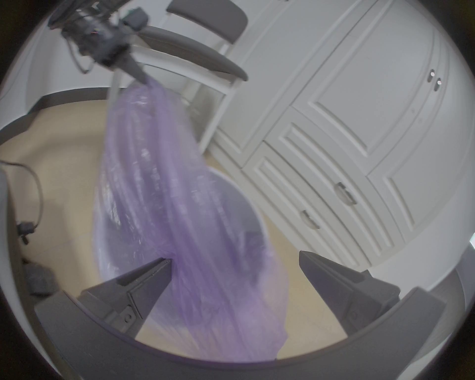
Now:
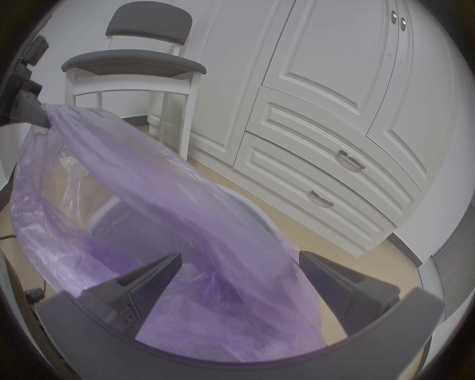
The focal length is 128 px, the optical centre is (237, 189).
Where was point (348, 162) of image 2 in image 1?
[343, 194]
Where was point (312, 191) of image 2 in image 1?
[304, 211]
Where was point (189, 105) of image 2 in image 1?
[223, 104]
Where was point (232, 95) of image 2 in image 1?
[261, 105]
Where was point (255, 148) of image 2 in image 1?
[267, 158]
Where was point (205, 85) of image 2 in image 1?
[241, 90]
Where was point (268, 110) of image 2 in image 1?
[289, 129]
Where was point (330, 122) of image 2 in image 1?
[338, 156]
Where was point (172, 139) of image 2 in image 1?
[194, 125]
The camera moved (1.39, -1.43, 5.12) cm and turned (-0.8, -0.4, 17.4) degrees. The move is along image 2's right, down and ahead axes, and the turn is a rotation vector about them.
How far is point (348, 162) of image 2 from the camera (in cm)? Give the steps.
Same point in image 1: (343, 194)
Lens distortion: too large to triangulate
Depth by eye ≈ 34.9 cm
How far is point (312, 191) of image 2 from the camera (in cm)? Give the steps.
Same point in image 1: (304, 211)
Lens distortion: too large to triangulate
Depth by eye ≈ 46.0 cm
